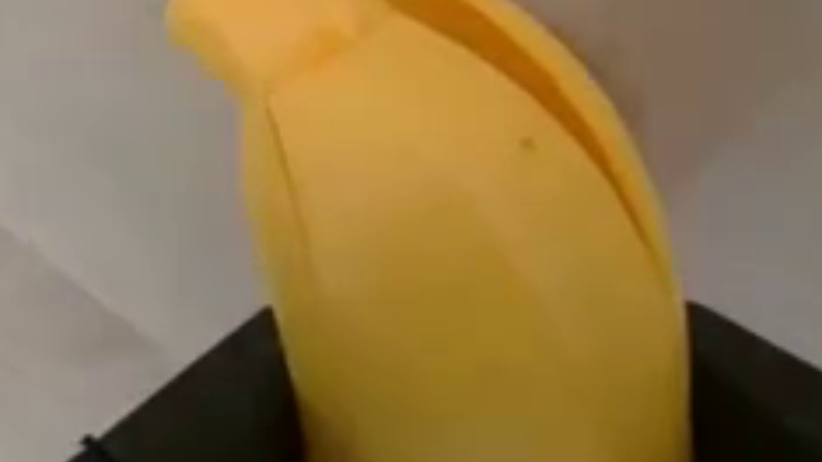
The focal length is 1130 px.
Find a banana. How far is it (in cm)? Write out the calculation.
Position in the image: (452, 204)
Edge pixels: (291, 365), (680, 314)
Size in the image = sqrt((680 - 291)**2 + (365 - 314)**2) = 392 px
Real size ~ 3.0 cm
Depth = focal length * real size / size in the image = 1130 * 3.0 / 392 = 8.6 cm
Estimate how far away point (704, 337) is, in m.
0.10
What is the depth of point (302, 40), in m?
0.09
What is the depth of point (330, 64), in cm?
8.4
